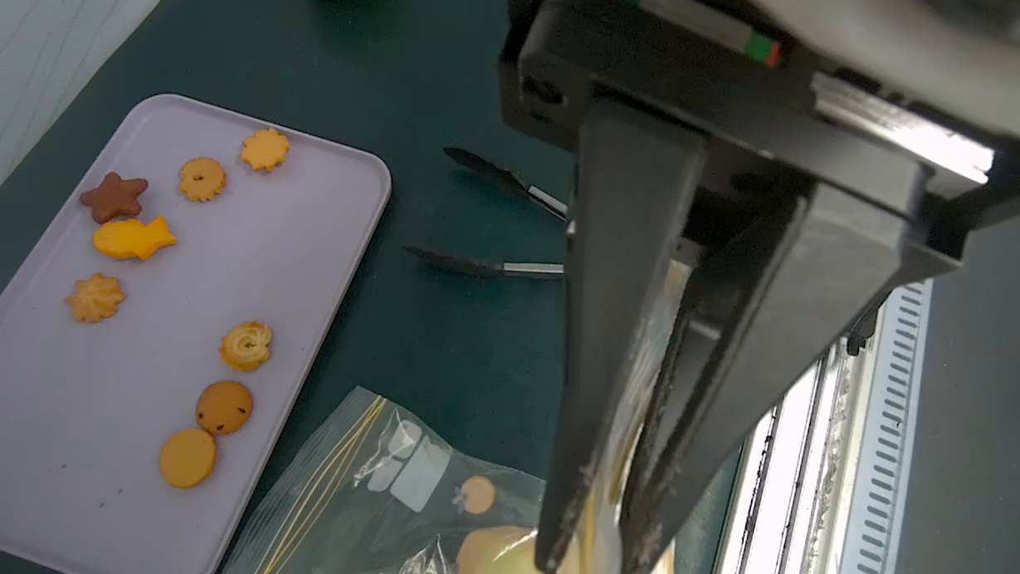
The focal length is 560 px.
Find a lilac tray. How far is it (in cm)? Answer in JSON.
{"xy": [25, 455], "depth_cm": 44.0}
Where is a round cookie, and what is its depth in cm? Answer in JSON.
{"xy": [224, 409], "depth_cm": 45.4}
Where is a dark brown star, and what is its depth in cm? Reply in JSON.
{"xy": [113, 198], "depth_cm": 50.1}
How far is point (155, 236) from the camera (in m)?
0.50
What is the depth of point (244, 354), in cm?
47.0
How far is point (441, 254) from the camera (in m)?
0.50
